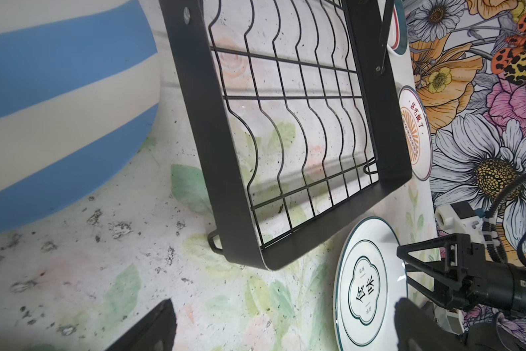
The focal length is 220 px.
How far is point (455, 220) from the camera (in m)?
0.347
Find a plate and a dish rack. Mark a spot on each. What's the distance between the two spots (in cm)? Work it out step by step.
Plate: pixel (412, 110), depth ~ 53.6 cm
Dish rack: pixel (284, 70), depth ~ 26.0 cm
Offset across the image ~ 30.8 cm
Depth offset = 53.6 - 26.0 = 27.6 cm
Straight-line distance = sqrt(offset across the image**2 + depth offset**2) = sqrt(30.8**2 + 27.6**2) = 41.4 cm
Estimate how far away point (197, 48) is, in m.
0.130
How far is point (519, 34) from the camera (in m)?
0.514
